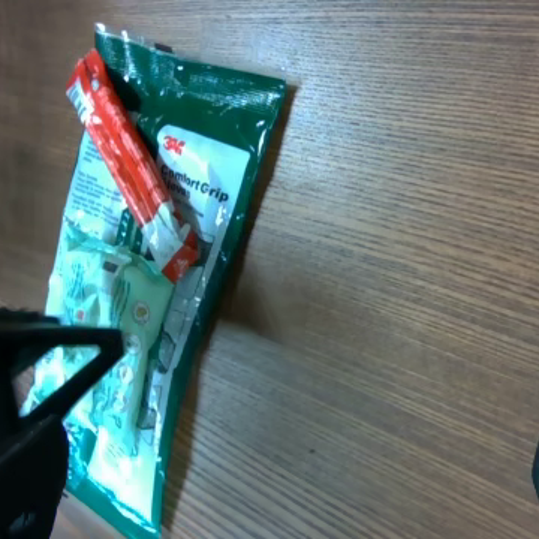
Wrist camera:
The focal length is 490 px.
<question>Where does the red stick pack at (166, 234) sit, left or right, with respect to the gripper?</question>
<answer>left</answer>
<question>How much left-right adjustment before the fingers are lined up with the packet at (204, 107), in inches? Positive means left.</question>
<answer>+2.1</answer>
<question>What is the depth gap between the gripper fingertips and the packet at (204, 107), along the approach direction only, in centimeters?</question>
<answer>20.2</answer>
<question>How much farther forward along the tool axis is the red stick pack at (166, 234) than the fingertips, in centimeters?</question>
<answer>16.6</answer>
